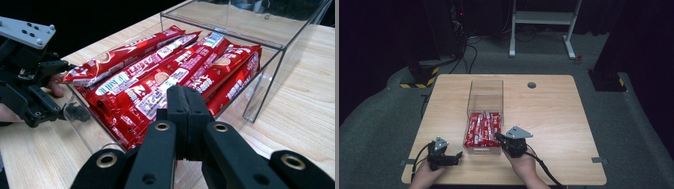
How far away does the box at (273, 74) sit from the point where this was shot? Answer: 16.3 centimeters
How far off is the red bars at (158, 70) from point (29, 84)? Answer: 16.8 centimeters
What's the length of the vector from point (12, 105) to the box at (273, 74)? Answer: 27.8 centimeters
Depth estimate for point (220, 22), please. Answer: 34.4 centimeters
